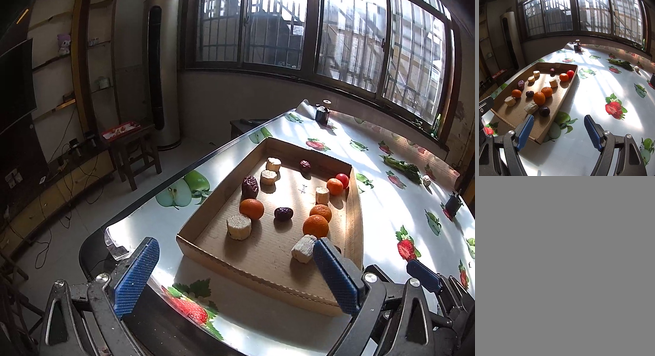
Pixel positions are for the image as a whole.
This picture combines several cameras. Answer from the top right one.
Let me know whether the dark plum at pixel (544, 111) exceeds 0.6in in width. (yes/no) yes
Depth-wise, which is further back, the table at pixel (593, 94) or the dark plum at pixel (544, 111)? The table, by depth.
